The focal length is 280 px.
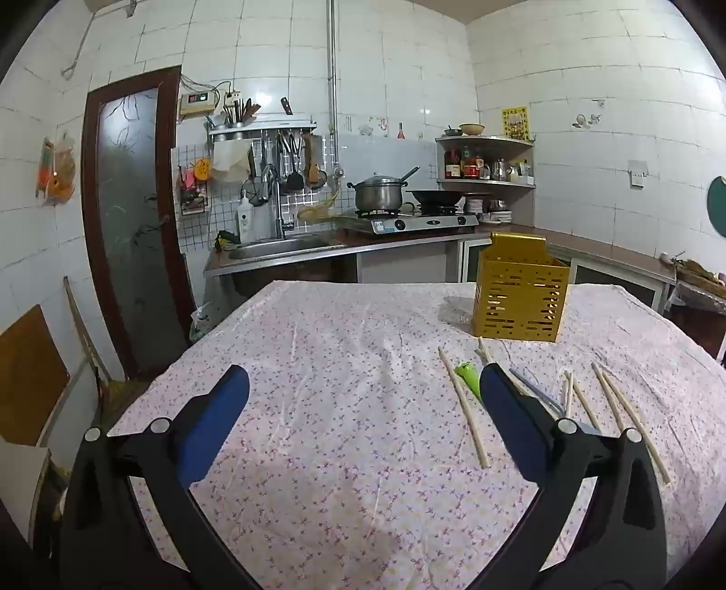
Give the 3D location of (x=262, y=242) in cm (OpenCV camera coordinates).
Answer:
(-52.1, -24.7, 137.3)

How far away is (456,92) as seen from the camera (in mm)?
1794

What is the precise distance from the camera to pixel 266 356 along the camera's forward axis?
0.393 metres

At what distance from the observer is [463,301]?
1.860 ft

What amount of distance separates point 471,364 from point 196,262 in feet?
4.909

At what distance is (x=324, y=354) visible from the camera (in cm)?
40.0

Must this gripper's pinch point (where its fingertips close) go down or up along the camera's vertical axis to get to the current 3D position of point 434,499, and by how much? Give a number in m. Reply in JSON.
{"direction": "down", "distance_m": 0.138}

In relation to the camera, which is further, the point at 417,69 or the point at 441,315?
the point at 417,69

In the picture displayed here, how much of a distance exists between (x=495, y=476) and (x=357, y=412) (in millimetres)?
163

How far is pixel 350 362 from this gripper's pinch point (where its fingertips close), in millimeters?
259

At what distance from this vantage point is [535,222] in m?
1.766

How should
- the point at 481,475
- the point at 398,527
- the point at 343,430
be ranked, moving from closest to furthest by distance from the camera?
the point at 398,527
the point at 481,475
the point at 343,430

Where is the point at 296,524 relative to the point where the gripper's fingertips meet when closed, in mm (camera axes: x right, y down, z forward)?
(-52, 150, 27)

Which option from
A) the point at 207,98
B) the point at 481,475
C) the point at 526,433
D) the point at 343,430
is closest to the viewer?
the point at 526,433

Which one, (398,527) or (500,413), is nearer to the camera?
(500,413)

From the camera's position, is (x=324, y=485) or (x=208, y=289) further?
(x=208, y=289)

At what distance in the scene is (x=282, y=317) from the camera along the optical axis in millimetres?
515

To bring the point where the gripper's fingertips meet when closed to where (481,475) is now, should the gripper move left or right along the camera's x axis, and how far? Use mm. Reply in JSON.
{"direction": "right", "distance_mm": 107}

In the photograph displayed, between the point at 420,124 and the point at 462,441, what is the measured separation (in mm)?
2042

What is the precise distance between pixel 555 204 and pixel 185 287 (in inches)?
96.64

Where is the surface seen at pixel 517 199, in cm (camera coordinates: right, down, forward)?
(119.8, -69.6, 185.5)

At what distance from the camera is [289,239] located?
1370mm

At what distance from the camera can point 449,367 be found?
357mm

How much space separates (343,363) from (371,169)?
5.125 ft

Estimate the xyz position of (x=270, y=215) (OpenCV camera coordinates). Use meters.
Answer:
(-0.510, -0.408, 1.451)

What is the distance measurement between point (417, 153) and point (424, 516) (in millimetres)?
2023

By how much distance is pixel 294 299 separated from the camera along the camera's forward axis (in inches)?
23.60
